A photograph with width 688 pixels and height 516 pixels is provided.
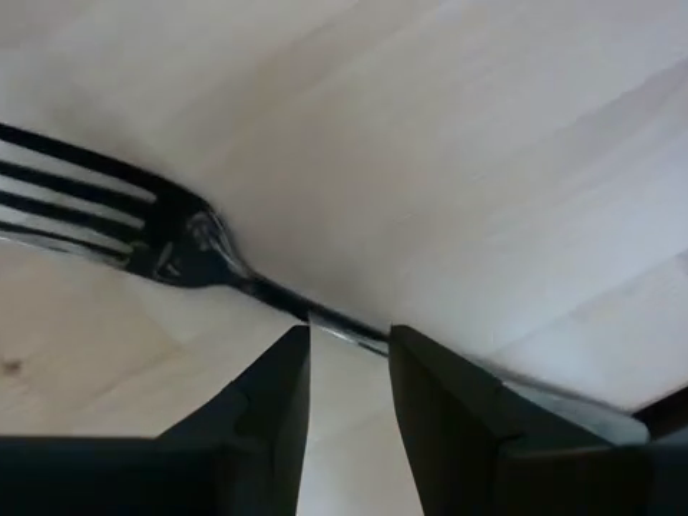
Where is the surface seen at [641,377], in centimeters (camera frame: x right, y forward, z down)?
(8.8, 14.5, 3.6)

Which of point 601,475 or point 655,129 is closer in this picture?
point 601,475

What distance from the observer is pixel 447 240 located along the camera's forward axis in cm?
11.8

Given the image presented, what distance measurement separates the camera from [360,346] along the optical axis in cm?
12.6

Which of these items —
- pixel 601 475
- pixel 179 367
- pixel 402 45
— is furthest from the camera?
pixel 179 367

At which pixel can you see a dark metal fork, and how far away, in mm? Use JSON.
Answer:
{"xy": [172, 245], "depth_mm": 107}

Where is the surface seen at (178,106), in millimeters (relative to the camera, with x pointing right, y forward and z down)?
(-36, 97, -32)

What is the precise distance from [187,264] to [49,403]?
0.057 metres

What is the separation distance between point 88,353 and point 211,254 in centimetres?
4.4

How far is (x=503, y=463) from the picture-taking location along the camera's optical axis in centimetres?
5.8

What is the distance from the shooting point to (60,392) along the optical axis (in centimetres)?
11.8

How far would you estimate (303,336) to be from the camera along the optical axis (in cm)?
9.9

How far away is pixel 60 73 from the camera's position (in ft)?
0.299

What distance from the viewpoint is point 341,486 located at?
5.67 inches

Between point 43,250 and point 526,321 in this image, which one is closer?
point 43,250

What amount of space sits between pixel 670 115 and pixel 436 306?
0.070m

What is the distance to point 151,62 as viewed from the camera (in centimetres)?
9.3

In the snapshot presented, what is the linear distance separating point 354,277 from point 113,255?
0.059 meters
